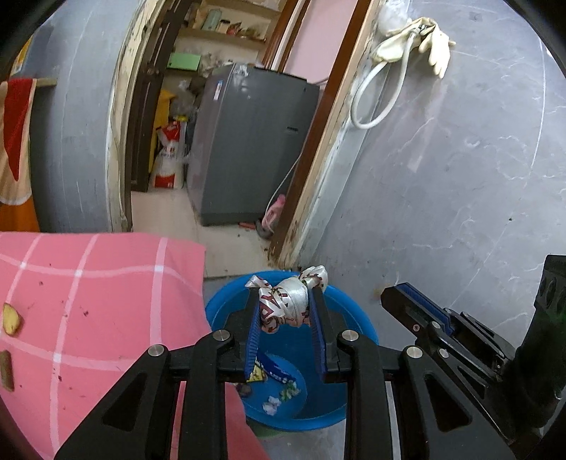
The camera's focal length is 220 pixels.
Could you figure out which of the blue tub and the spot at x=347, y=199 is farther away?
The spot at x=347, y=199.
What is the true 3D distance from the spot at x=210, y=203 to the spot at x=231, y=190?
12 cm.
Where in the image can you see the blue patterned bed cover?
Not in view.
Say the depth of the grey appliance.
95 cm.
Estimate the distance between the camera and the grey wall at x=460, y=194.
44 cm.
